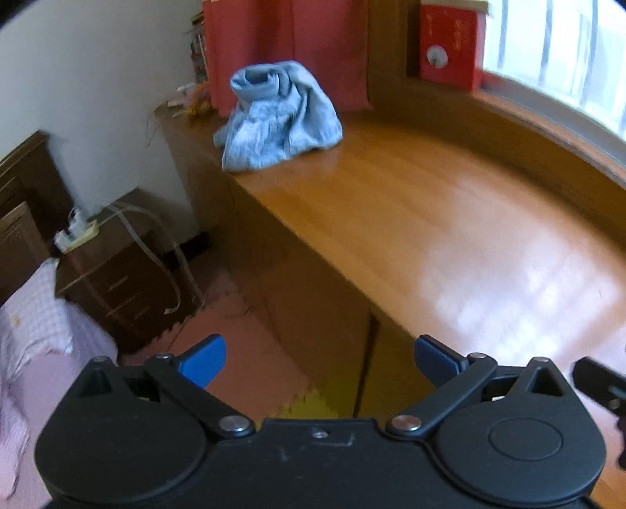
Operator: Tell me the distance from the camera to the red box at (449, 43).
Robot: 0.388 meters
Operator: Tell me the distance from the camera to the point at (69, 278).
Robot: 0.706 meters
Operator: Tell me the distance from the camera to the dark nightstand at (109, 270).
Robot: 0.775 meters
